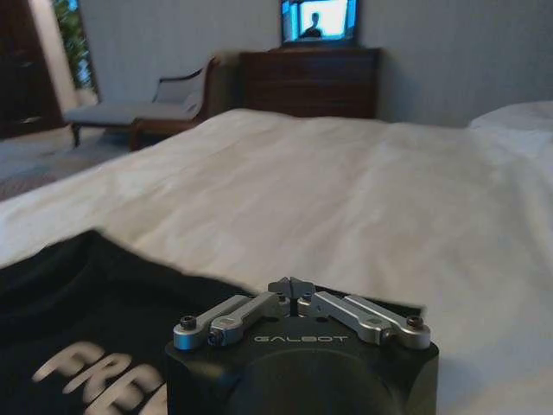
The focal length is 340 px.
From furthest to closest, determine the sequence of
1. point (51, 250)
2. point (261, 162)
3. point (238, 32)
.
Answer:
point (238, 32) → point (261, 162) → point (51, 250)

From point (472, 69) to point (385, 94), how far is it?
2.251ft

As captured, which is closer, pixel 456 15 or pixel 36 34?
pixel 456 15

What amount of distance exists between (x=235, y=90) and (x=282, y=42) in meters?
0.61

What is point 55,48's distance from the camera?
14.353 feet

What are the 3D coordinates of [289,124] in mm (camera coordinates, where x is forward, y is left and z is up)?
(1204, -58, 303)

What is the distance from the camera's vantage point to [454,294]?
0.38 m

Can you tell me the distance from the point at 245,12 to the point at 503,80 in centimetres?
229.7

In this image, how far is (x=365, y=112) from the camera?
267.9cm

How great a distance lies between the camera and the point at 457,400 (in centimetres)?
27.7

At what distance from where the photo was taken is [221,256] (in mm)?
460

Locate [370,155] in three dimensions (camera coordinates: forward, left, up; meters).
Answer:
(0.863, -0.249, 0.140)

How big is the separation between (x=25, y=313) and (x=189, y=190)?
0.36 metres

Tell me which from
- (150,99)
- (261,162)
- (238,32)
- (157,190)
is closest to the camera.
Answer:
(157,190)

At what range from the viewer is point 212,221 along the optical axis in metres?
0.55

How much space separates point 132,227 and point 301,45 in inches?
117.21

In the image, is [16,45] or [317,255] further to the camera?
[16,45]

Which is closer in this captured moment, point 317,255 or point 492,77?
point 317,255

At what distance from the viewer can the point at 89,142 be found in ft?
12.16

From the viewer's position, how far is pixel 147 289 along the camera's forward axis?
0.39 meters

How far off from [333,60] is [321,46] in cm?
44.1

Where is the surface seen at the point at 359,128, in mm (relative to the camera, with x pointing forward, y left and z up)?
(1155, -297, 279)

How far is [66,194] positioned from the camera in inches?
26.79
